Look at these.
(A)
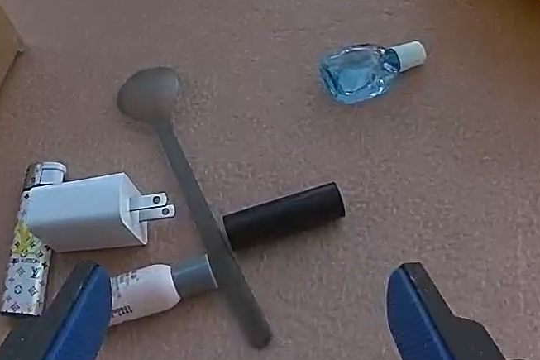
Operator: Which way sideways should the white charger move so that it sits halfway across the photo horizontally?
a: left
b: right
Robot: b: right
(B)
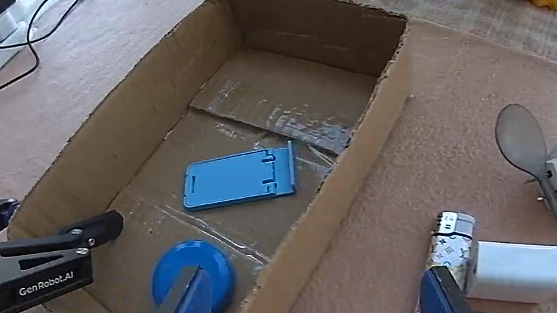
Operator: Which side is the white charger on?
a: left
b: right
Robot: b: right
